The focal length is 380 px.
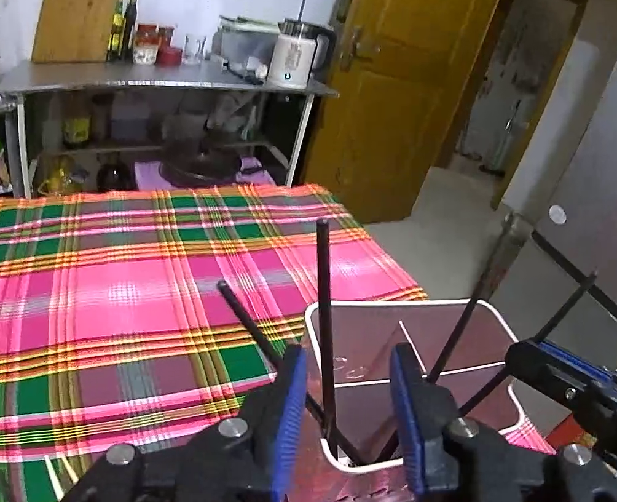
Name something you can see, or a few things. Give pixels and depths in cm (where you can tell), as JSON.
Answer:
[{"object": "steel counter", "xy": [155, 81], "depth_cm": 99.7}, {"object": "white divided utensil holder", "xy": [499, 327], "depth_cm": 24.8}, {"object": "black chopstick", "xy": [326, 327]}]

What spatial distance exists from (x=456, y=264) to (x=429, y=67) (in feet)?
3.426

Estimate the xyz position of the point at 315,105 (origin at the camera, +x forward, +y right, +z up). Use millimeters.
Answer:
(1513, 21, 611)

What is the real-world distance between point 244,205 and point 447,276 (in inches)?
59.69

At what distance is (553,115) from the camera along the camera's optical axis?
2228mm

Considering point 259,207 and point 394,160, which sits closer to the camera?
point 259,207

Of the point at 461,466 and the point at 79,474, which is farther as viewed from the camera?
the point at 79,474

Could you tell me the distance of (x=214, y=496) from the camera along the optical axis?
0.198ft

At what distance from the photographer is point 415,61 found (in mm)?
1507

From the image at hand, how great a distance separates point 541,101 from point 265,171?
2221 mm

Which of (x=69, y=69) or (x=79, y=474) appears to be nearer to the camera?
(x=79, y=474)

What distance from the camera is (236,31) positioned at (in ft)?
4.077

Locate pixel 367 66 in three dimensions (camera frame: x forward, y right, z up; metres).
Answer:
(1.412, 0.229, 0.760)

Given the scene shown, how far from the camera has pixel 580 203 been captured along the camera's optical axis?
84.9 centimetres

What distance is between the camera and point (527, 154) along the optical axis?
2494 mm

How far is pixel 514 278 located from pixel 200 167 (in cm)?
114.5

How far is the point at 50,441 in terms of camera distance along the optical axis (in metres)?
0.218

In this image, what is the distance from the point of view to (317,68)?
4.069ft
